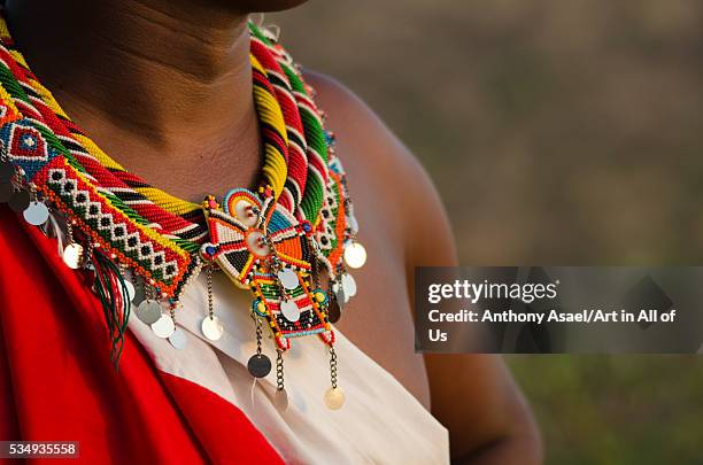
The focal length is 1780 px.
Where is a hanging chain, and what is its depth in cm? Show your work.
Location: (210, 289)
Opposite edges: (210, 261), (210, 319)
Size in the image = 319 − 261 = 58 px
True size ≈ 3.2 cm
Depth = focal length × true size / size in the image = 1780 × 3.2 / 58 = 98.2 cm
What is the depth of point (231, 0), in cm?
95.4
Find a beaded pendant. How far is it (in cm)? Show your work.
Location: (269, 263)
Opposite edges: (226, 195), (329, 345)
Size in the image = √((329 − 226)² + (345 − 195)²) = 182 px
True size ≈ 10.0 cm
Depth = focal length × true size / size in the image = 1780 × 10.0 / 182 = 97.8 cm
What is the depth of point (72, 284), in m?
0.929
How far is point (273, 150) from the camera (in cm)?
104.0
